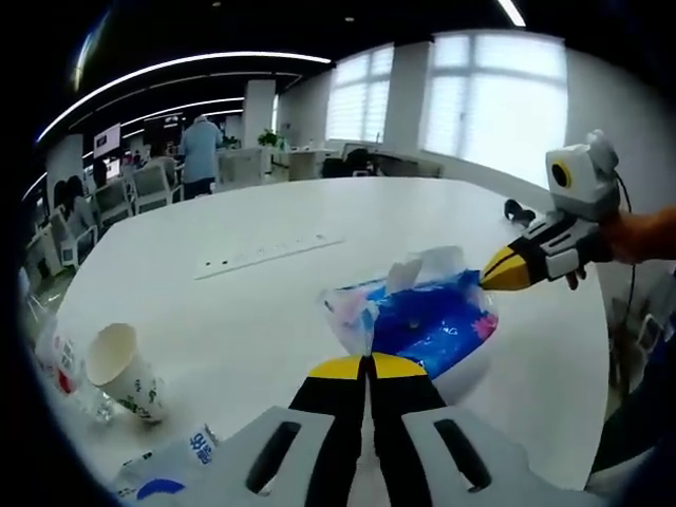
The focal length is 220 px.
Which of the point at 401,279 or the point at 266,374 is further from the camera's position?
the point at 266,374

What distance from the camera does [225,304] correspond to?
258mm

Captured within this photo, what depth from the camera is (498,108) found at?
1.568 metres

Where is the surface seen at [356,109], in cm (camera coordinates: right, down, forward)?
(-6.3, -256.0, 318.0)

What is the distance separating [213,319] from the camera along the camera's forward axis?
23.2 centimetres

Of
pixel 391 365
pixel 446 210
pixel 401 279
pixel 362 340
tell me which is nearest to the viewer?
pixel 391 365

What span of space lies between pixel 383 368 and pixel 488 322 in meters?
0.121

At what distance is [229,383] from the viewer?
0.545ft

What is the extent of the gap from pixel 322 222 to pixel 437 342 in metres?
0.434

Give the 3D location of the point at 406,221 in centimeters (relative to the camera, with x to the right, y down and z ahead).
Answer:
(12.3, -10.4, 58.4)

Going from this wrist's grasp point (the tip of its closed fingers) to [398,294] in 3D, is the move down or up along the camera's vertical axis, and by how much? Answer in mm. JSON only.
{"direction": "up", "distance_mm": 28}

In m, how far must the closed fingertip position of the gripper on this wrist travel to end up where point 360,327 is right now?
0.013

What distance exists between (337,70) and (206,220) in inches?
180.66

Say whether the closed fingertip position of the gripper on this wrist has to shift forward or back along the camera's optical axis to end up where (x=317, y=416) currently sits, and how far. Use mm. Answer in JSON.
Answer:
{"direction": "back", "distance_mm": 66}

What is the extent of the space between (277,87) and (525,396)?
7169mm

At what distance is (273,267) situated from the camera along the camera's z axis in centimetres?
34.5

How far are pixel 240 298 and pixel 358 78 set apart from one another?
164.12 inches

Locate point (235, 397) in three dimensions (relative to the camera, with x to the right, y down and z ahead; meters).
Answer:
(-0.117, 0.128, 0.155)

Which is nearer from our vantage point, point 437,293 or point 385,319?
point 385,319

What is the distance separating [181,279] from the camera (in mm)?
284

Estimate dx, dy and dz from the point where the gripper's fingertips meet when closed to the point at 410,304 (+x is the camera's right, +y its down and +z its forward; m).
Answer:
(0.036, -0.020, 0.022)

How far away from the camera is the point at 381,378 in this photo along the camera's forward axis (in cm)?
8.3

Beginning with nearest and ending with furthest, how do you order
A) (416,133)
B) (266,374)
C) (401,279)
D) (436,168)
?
1. (401,279)
2. (266,374)
3. (436,168)
4. (416,133)

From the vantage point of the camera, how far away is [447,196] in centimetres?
93.4

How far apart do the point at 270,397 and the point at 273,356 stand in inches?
1.94

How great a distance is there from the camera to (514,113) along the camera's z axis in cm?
144.6
